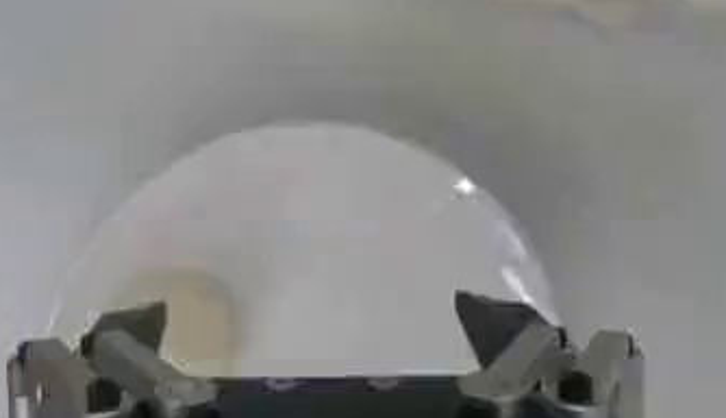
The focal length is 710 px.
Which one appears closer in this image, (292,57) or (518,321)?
(518,321)

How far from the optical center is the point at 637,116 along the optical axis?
48.7cm

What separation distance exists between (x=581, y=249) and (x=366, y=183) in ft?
0.503

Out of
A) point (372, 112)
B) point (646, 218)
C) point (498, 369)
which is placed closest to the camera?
point (498, 369)

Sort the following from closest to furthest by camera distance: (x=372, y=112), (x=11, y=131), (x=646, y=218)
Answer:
(x=11, y=131) → (x=372, y=112) → (x=646, y=218)

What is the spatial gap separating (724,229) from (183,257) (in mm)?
357

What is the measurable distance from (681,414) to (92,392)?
460 millimetres

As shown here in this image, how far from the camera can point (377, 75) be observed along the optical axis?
444 mm

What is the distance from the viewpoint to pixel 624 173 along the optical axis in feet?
1.593

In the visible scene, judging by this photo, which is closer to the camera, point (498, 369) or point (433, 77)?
point (498, 369)

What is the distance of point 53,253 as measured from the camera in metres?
0.403

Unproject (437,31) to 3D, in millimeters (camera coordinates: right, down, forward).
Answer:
(47, -113, 454)

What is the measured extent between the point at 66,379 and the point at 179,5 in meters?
0.330

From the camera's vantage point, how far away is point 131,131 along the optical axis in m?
0.411

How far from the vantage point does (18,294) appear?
0.399 m

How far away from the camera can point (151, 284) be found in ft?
1.340

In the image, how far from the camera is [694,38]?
0.495 meters

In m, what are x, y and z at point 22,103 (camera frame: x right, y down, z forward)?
(-0.201, -0.062, 0.395)

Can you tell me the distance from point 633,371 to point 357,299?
302 mm

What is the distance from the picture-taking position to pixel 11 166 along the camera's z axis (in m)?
0.395

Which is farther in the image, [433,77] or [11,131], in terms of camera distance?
[433,77]

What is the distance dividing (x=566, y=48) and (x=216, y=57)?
0.228 metres

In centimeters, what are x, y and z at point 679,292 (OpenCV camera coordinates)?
(20.5, 5.3, 49.6)
